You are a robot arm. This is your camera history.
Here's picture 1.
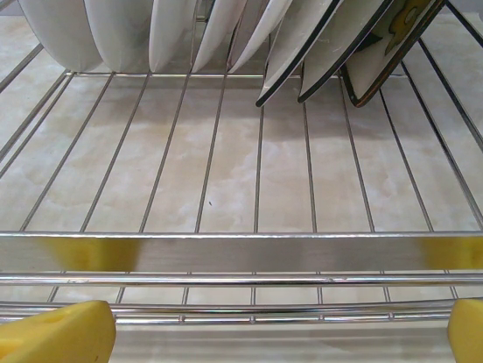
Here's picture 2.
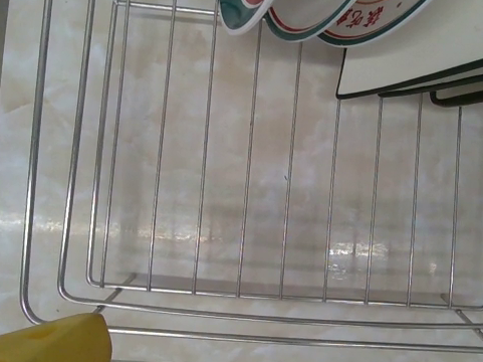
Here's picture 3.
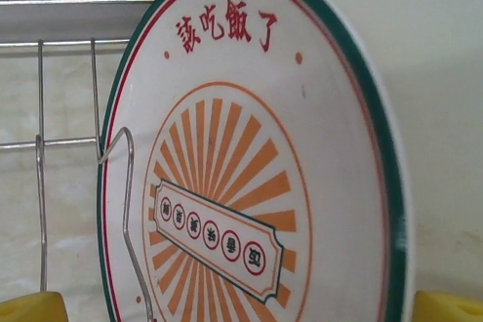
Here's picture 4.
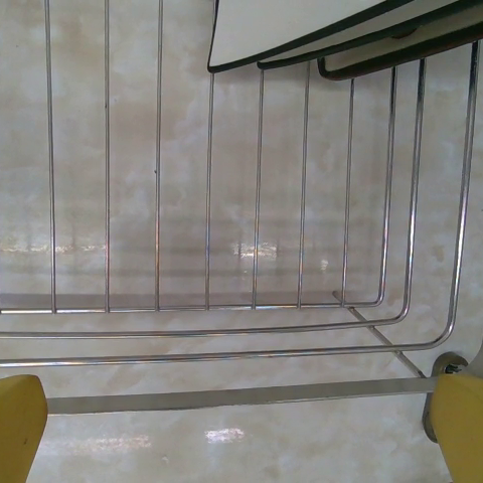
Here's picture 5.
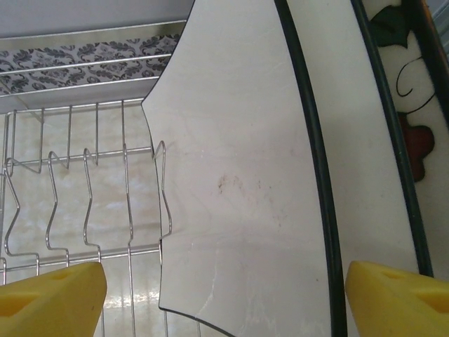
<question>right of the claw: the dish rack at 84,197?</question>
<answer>No.</answer>
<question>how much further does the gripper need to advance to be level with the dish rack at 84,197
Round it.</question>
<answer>8 inches.</answer>
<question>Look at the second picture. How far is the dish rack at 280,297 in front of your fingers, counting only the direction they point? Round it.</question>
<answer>6 inches.</answer>
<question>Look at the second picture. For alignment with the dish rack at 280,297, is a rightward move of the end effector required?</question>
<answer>No.</answer>
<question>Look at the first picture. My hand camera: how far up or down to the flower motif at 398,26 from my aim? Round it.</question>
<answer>3 inches up.</answer>
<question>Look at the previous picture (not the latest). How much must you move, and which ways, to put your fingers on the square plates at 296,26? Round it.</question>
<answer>1 inch right / 3 inches up / 5 inches forward.</answer>
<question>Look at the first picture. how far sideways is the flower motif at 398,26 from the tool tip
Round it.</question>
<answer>3 inches right.</answer>
